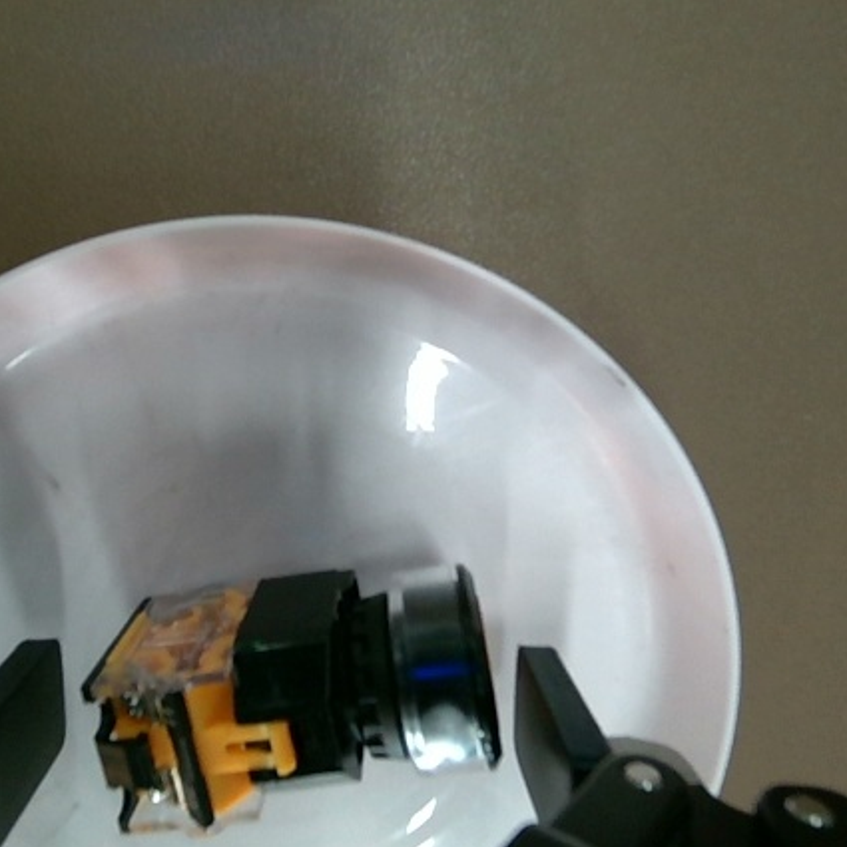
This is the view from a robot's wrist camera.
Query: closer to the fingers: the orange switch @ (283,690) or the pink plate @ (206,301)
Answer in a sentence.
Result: The fingertips lie closer to one of the orange switch @ (283,690) and the pink plate @ (206,301): the orange switch.
